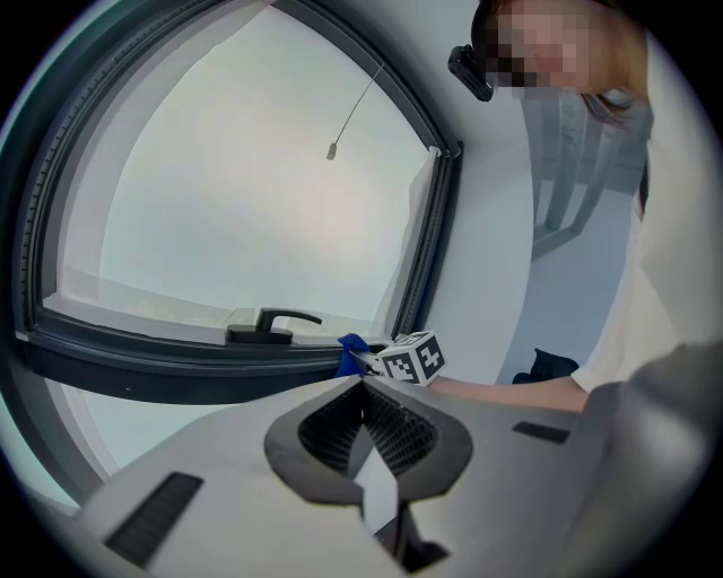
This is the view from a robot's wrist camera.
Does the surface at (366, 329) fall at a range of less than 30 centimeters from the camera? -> no
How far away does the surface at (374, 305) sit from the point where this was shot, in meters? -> That's 0.499 meters.
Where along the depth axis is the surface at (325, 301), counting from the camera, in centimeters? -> Around 38.4 centimeters.
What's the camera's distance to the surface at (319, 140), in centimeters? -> The surface at (319, 140) sits about 27.8 centimeters away.
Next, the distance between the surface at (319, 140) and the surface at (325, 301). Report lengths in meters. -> Close to 0.351 meters.
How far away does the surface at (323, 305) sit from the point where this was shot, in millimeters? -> Estimated at 382 millimeters.
